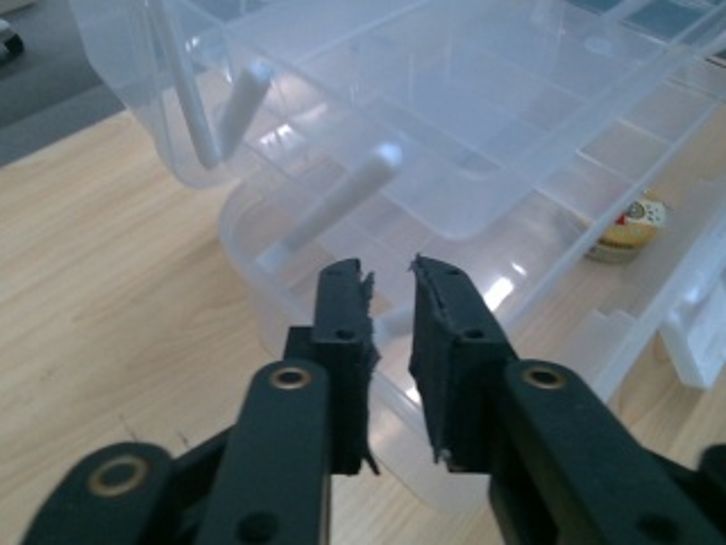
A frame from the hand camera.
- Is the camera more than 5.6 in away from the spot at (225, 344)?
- Yes
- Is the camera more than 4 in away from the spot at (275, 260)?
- Yes
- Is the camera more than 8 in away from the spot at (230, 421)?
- Yes
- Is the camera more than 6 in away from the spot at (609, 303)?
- Yes
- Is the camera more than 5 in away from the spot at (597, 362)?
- Yes
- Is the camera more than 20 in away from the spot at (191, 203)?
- No
